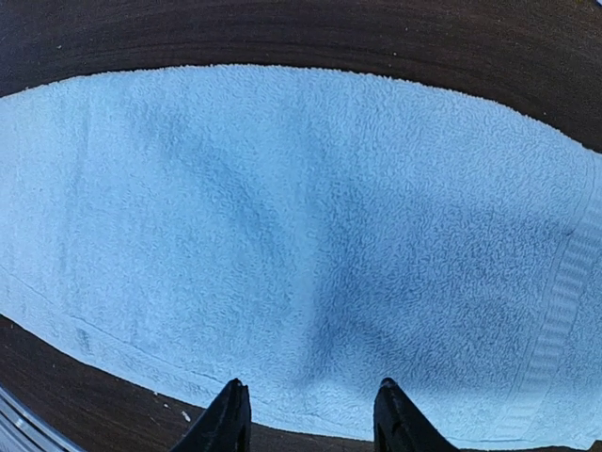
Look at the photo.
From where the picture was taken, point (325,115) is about 0.133 m away.
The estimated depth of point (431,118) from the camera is 0.122 m.
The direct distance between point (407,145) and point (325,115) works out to 0.037 m.
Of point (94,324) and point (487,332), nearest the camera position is point (487,332).
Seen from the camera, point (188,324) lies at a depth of 0.145 m.
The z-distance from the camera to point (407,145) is 0.128 m.
